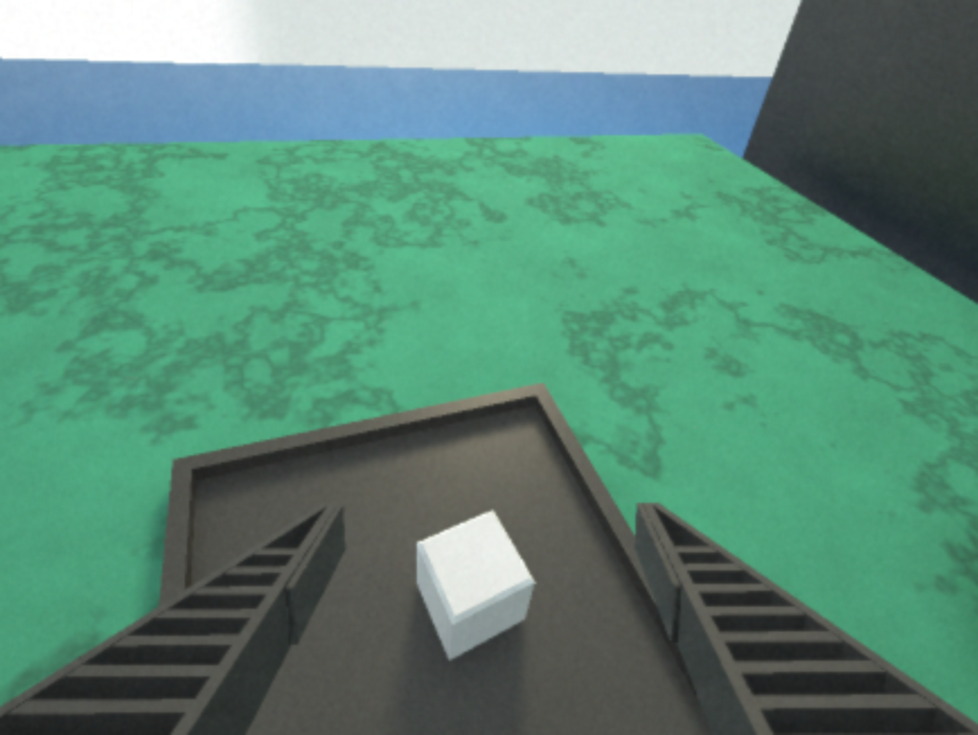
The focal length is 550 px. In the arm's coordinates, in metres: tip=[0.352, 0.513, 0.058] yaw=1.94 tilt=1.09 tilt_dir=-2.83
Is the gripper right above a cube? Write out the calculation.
Cube: at (472, 582)
Spot straight below the gripper: (468, 674)
Gap right in the image ≈ -0.001 m
Gap up in the image ≈ 0.016 m
Image right, in the arm's axes = (cos(yaw), sin(yaw)) = (cos(1.94), sin(1.94)) = (-0.361, 0.933)
Image up, in the arm's axes = (-sin(yaw), cos(yaw)) = (-0.933, -0.361)
Move = gap right × image right + gap up × image up = -0.001 × (-0.361, 0.933) + 0.016 × (-0.933, -0.361) = (-0.015, -0.007) m
New position = tip + move = (0.352, 0.513) + (-0.015, -0.007) = (0.337, 0.506) m
Length of the move = √((-0.015)² + (-0.007)²) = 0.017 m
Lined up (within 0.02 m)? 0.017 < 0.02, so yes
